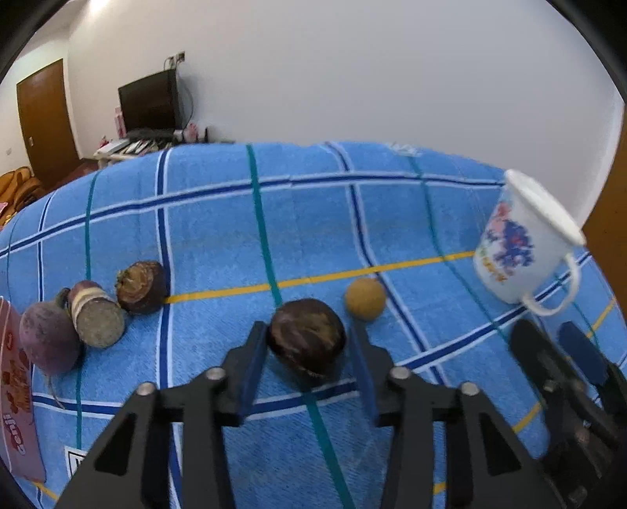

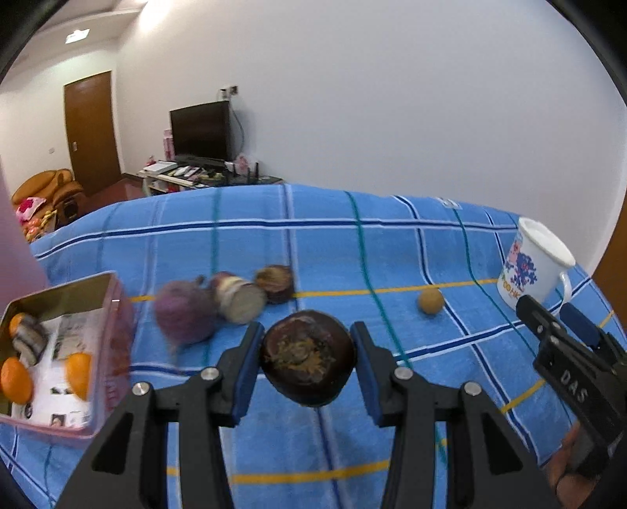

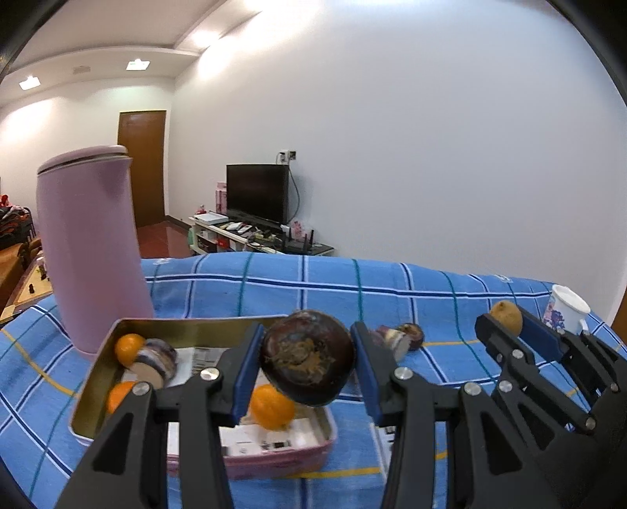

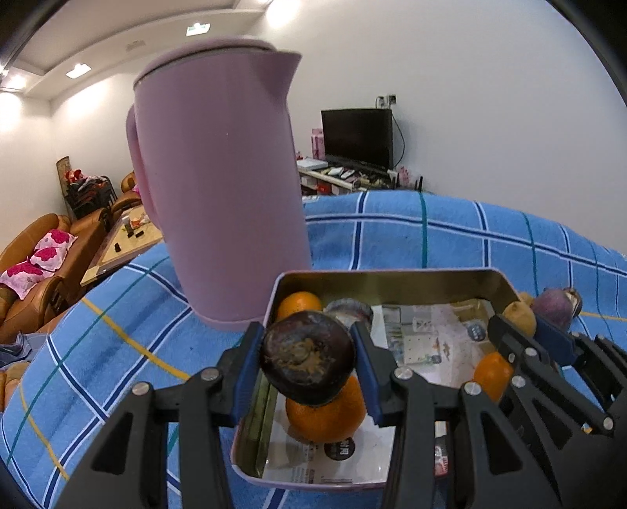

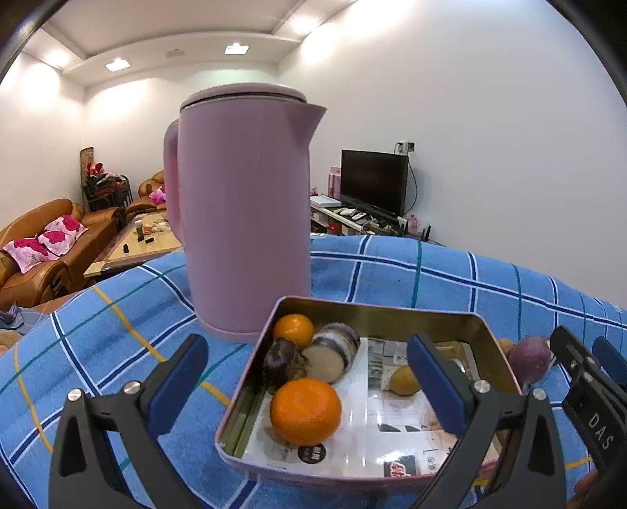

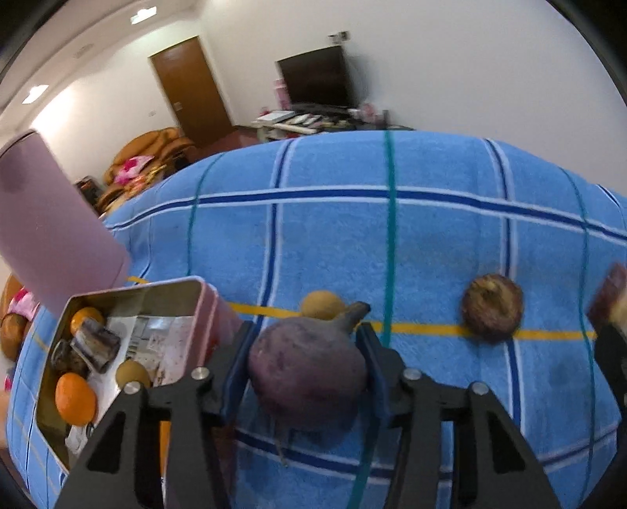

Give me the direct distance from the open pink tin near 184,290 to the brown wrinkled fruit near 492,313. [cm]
I'd say 17.0 centimeters.
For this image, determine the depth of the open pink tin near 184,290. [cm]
It's 12.9 centimeters away.
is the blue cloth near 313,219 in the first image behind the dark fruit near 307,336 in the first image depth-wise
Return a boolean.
true
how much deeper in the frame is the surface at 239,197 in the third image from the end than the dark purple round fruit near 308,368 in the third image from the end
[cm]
Roughly 5.7 centimeters.
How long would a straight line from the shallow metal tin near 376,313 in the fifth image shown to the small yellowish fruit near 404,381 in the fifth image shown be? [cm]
About 6.8 centimeters.
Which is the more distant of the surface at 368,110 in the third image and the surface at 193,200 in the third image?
I'd go with the surface at 193,200 in the third image.
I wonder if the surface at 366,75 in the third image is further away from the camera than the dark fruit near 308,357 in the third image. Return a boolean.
true
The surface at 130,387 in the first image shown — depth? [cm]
About 10.3 centimeters from the camera.
